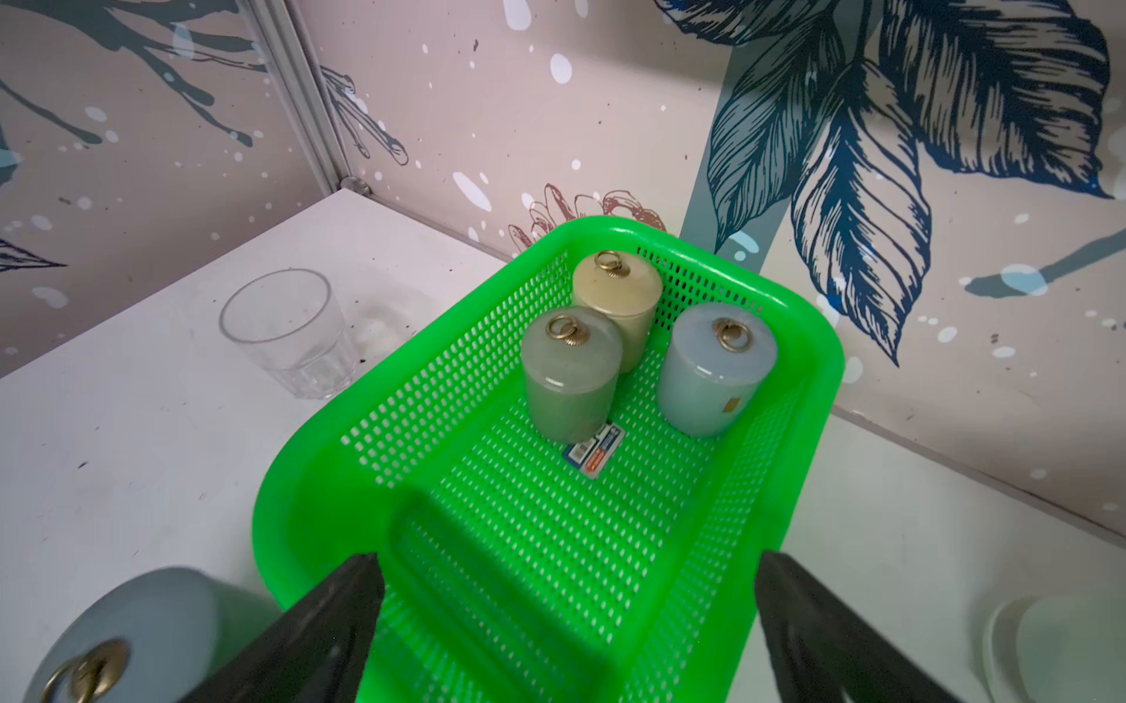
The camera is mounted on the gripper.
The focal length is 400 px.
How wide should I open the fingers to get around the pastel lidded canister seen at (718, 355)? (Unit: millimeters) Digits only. 72
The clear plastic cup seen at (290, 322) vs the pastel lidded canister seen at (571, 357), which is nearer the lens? pastel lidded canister
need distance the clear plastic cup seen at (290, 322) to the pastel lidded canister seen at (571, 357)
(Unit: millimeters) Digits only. 279
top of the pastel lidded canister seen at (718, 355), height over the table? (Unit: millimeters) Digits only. 104
